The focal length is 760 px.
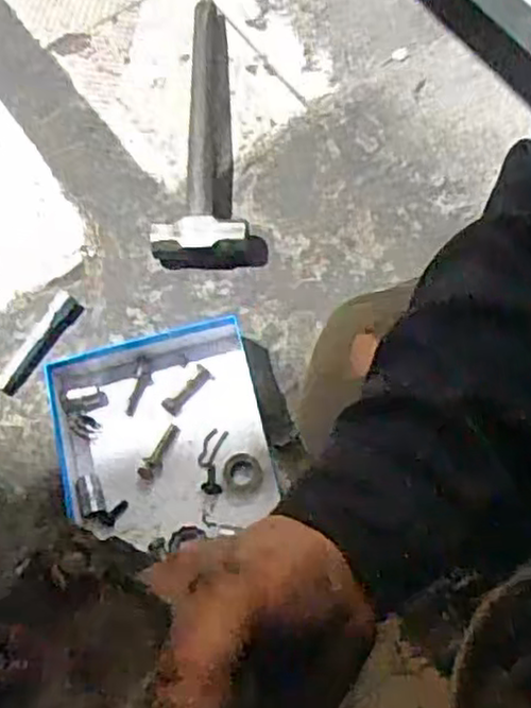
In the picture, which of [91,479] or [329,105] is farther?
[329,105]

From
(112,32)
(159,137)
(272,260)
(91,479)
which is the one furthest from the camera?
(112,32)

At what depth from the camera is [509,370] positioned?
349mm

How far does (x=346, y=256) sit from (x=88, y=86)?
441 millimetres

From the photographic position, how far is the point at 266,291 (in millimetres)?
868

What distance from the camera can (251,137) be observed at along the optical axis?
97.8 centimetres

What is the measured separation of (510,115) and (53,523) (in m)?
0.725

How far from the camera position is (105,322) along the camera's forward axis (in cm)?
88.0

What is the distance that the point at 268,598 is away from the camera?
0.879 feet

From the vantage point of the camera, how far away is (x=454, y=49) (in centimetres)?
100.7

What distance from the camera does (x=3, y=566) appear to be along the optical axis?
77.0 cm

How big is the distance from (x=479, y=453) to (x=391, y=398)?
4.9 cm

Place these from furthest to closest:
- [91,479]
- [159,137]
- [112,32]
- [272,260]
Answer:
[112,32]
[159,137]
[272,260]
[91,479]

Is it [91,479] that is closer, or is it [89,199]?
[91,479]

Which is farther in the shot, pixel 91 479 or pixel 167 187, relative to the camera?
pixel 167 187

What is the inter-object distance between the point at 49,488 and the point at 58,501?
1.7 cm

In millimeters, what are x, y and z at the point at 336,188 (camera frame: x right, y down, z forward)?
(87, -204, 928)

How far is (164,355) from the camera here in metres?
0.836

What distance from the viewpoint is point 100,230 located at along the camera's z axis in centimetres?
93.5

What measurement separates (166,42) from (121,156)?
7.68 inches

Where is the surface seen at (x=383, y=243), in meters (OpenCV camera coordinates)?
(0.140, -0.131, 0.890)

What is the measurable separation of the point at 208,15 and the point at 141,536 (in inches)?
27.86

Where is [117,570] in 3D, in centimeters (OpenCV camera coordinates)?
(-14.8, 21.7, 76.6)
